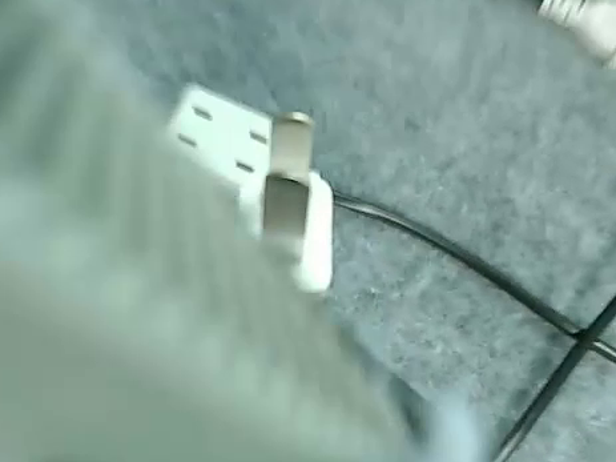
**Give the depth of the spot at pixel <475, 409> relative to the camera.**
~21.6 centimeters

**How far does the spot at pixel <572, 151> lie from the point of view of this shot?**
~23.4 centimeters

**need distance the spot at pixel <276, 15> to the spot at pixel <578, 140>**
~12.9 centimeters

